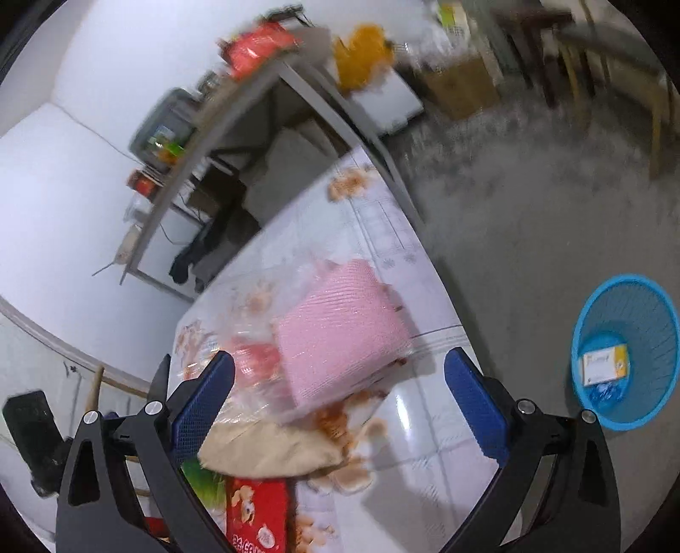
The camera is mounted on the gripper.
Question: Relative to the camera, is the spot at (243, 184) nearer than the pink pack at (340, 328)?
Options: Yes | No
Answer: No

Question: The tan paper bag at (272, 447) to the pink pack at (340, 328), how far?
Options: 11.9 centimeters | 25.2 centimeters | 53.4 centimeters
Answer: 11.9 centimeters

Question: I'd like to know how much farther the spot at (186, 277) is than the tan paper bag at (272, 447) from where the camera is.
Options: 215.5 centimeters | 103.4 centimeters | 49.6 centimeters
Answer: 103.4 centimeters

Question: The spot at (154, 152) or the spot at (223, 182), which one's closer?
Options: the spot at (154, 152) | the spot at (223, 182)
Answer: the spot at (154, 152)

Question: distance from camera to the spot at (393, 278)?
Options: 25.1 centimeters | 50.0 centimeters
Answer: 25.1 centimeters

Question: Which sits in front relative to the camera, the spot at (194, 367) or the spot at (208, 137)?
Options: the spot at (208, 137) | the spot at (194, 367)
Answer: the spot at (194, 367)

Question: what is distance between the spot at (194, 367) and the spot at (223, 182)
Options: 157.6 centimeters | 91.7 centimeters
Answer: 157.6 centimeters

